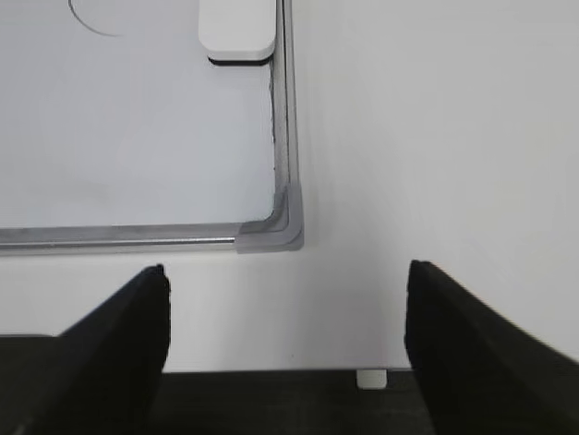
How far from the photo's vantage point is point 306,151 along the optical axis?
31.9 centimetres

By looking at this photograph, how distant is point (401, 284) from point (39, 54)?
32.2 cm

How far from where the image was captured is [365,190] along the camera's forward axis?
0.306 meters

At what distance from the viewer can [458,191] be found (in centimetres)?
30.5

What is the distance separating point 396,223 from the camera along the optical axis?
0.296m

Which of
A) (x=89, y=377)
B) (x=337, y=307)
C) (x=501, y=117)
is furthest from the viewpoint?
(x=501, y=117)

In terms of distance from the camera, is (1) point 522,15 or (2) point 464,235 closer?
(2) point 464,235

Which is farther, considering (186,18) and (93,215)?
(186,18)

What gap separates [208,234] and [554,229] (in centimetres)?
22.0

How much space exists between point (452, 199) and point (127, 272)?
214mm

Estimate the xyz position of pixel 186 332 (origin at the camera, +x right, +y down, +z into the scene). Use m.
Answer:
(-0.060, 0.067, 0.270)

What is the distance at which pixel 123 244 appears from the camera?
0.281m

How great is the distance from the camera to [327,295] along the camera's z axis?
277mm

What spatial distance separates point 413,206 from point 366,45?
143 millimetres

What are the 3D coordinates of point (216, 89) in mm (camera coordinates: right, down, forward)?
(-54, -96, 334)

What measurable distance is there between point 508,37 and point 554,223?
162 mm

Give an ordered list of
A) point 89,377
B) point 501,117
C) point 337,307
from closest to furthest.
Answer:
1. point 89,377
2. point 337,307
3. point 501,117

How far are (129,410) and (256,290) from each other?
185 millimetres

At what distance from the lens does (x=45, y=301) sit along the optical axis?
0.277 m

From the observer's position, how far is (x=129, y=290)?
0.335ft

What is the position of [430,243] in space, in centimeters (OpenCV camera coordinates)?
(9.0, 1.6, 29.0)

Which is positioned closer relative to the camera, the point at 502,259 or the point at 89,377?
the point at 89,377

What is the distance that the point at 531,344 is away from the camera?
80mm
